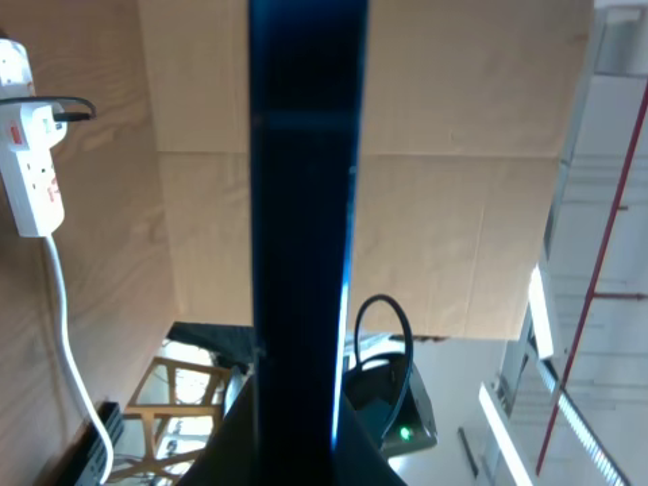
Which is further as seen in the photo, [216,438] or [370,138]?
[370,138]

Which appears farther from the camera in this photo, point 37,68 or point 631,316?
point 631,316

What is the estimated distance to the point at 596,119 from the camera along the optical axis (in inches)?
121.99

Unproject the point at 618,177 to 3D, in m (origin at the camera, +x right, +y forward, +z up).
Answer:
(2.083, 3.235, 0.465)

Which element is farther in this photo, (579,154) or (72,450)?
(579,154)

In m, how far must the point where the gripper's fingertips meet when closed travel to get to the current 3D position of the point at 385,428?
0.221

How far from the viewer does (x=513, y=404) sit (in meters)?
4.070

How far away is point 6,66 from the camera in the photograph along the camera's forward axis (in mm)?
403

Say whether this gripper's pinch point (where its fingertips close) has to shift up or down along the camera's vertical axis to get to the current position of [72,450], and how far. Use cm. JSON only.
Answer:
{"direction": "down", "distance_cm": 25.5}

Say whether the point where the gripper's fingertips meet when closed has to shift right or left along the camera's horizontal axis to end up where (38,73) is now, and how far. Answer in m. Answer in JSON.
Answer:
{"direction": "left", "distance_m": 0.336}

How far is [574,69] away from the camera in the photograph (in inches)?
30.14

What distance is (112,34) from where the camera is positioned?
2.242 feet

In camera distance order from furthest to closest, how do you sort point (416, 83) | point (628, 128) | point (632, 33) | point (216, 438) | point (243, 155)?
point (628, 128) > point (632, 33) > point (243, 155) > point (416, 83) > point (216, 438)

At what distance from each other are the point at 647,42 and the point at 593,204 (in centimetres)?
107.8

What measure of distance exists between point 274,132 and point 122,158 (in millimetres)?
767

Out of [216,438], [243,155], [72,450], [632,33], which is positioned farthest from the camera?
[632,33]

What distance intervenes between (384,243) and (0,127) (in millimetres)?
685

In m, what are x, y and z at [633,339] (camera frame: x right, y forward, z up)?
(2.449, 3.624, -0.766)

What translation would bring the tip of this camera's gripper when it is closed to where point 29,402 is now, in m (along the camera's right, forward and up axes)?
(-0.343, 0.398, -0.156)

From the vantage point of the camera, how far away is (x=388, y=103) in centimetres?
80.6

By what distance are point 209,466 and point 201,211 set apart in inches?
35.82

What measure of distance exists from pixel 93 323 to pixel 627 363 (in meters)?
4.244

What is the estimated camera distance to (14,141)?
0.407m

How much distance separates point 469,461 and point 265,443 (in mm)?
5307

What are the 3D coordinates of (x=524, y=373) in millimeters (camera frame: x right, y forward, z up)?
(1755, 3969, -1147)

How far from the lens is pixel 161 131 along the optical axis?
2.821ft

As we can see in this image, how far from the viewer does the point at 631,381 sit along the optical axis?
12.325 feet
